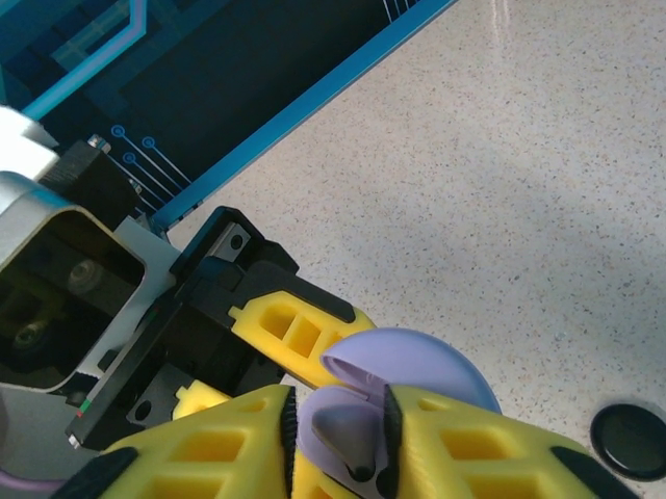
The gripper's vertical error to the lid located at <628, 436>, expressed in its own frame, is 0.163 m down.
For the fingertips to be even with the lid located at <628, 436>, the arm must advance 0.126 m.
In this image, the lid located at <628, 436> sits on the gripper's right.
